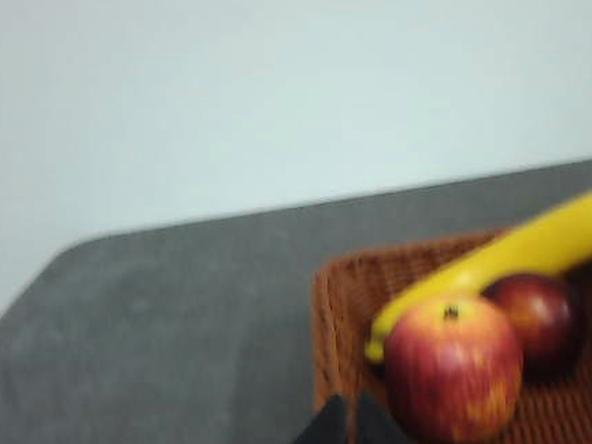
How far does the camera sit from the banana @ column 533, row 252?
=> 36.2 cm
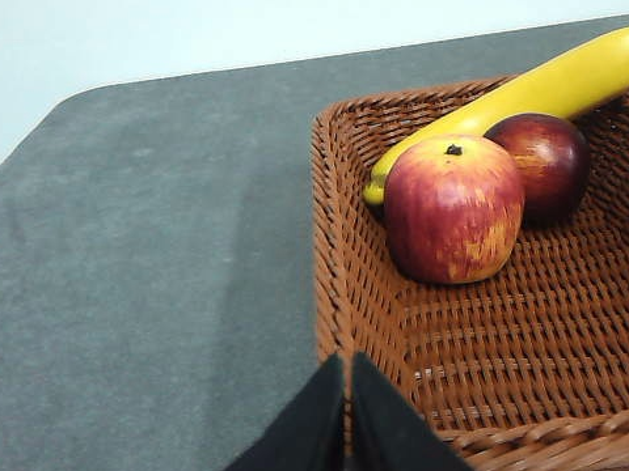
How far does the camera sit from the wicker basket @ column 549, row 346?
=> 26.1 cm
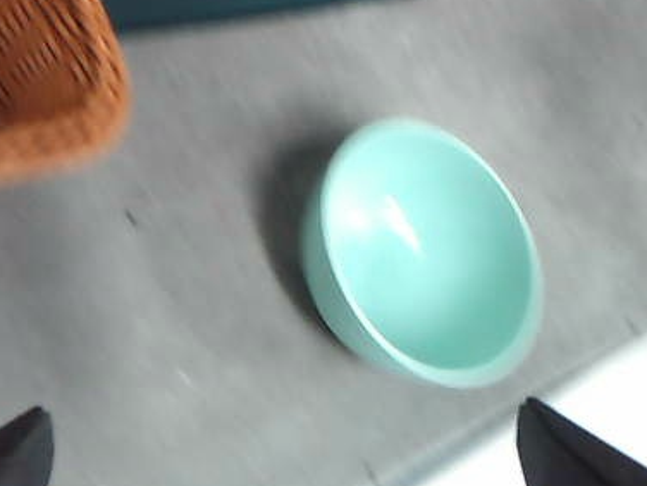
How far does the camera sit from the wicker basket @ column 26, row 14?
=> 29.9 cm
